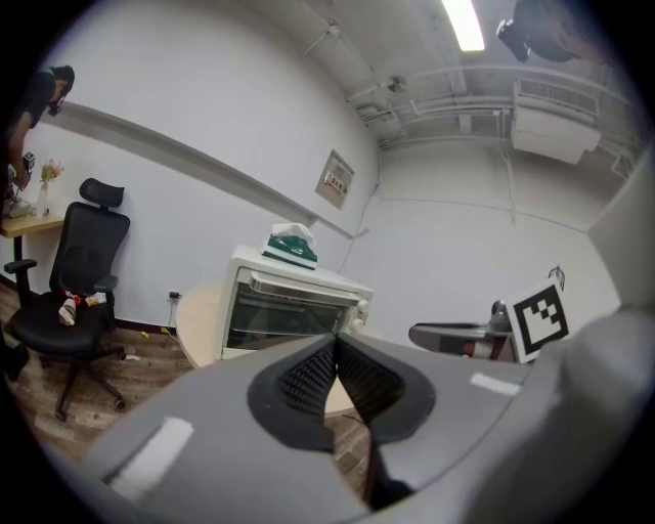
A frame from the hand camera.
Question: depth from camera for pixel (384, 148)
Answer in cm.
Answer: Approximately 206.9 centimeters.

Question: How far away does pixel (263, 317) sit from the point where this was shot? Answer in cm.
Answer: Approximately 35.7 centimeters.

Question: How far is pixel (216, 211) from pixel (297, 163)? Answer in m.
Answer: Approximately 0.803 meters.

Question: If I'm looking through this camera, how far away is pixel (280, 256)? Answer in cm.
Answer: Approximately 39.8 centimeters.

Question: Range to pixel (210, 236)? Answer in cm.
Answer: Approximately 101.5 centimeters.

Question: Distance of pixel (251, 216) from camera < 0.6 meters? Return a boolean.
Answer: False

